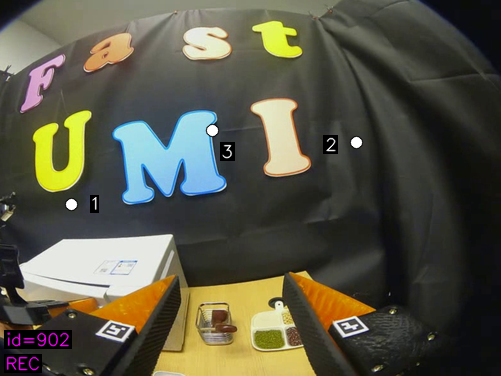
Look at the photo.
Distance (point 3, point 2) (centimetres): 51.8
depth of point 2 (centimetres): 67.5
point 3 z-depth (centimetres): 62.6
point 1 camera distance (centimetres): 49.4
